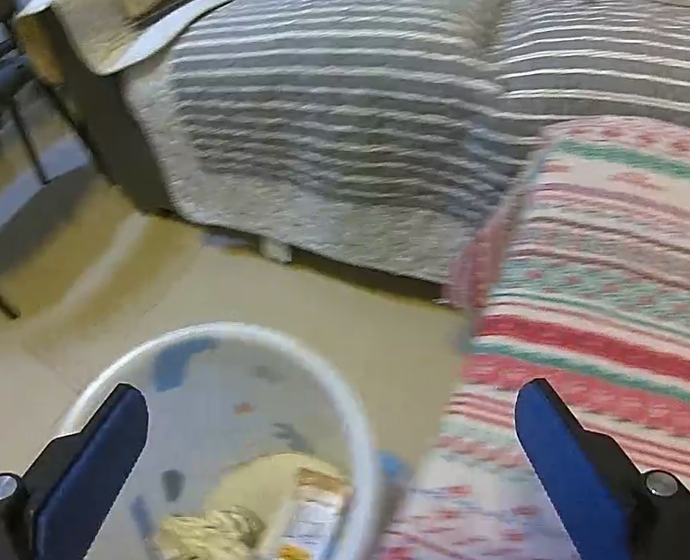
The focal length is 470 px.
the white bucket seen at [221, 487] camera depth (mm):
350
distance camera to the small carton seen at [300, 524] (mm):
317
extra camera distance the sofa seen at [418, 78] compared to point [582, 533] (mm):
329
depth of the crumpled cream wrapper seen at [209, 547] (mm):
292
the small carton seen at [300, 524] → the white bucket seen at [221, 487] length (mm):
77
depth of point [282, 455] (mm):
366
